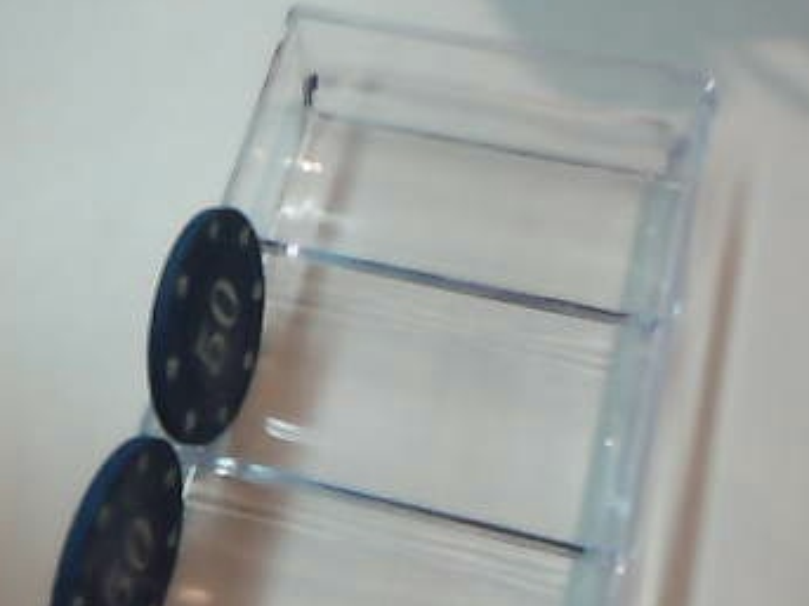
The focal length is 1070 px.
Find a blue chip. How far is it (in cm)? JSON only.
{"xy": [211, 295], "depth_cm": 16.6}
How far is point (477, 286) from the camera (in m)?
0.19
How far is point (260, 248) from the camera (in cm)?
18.1
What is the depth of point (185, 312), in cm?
15.8
